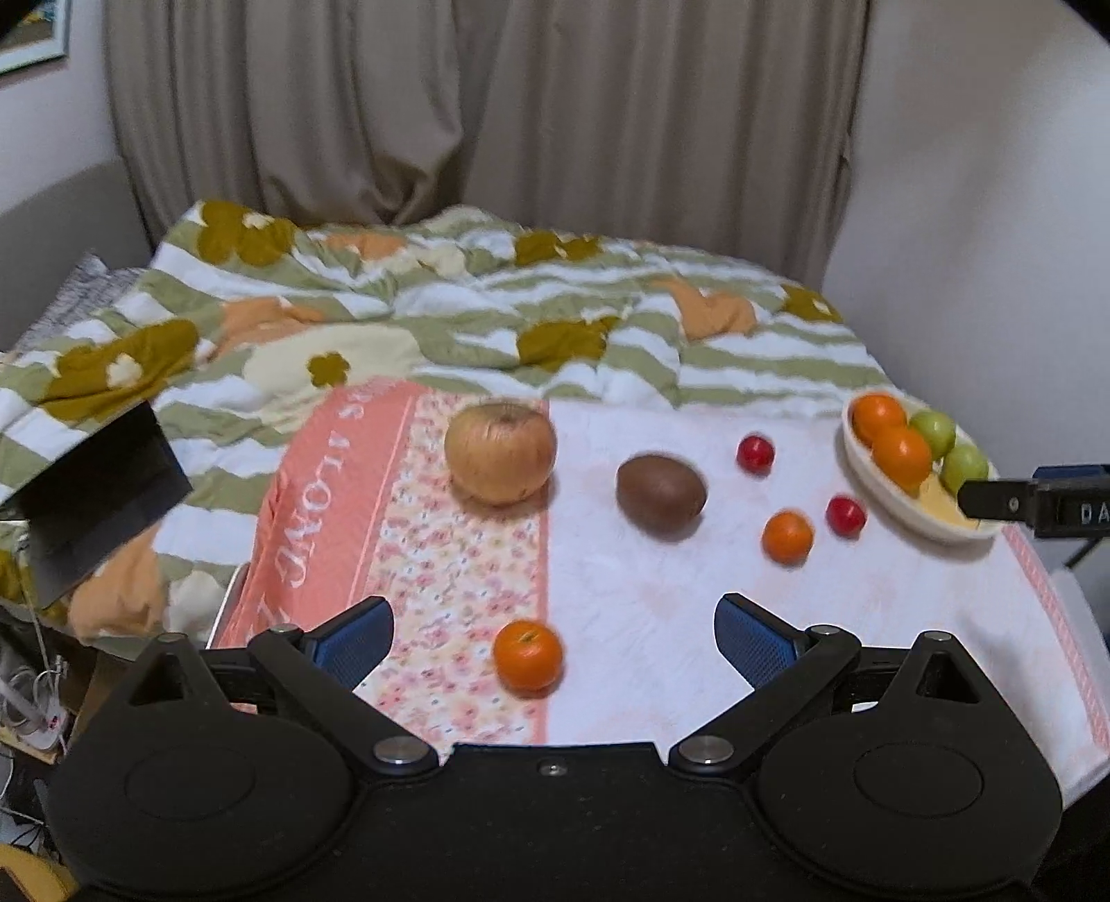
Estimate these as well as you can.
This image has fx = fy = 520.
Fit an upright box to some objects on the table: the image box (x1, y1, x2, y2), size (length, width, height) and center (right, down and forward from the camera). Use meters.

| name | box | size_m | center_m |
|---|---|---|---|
| brown avocado | [616, 454, 708, 535] | [0.058, 0.038, 0.037] | [0.067, 0.033, 0.336] |

